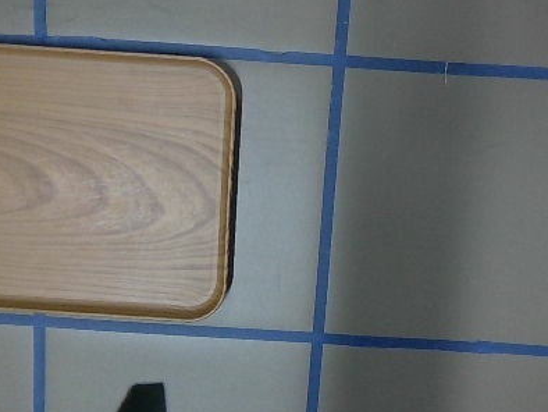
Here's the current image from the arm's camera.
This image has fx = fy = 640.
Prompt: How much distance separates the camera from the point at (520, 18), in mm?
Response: 499 mm

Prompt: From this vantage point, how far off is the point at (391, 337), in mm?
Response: 565 mm

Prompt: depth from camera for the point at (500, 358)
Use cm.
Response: 56.5 cm

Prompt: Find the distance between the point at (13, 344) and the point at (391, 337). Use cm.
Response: 33.0 cm

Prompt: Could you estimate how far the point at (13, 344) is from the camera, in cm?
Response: 58.3 cm

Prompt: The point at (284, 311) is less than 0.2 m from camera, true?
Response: Nope

